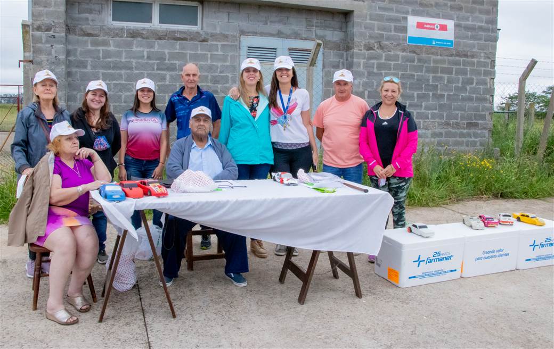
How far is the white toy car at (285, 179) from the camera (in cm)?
416.4
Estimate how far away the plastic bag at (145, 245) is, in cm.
394.5
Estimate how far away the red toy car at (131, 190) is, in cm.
337.2
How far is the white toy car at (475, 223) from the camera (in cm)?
443.4
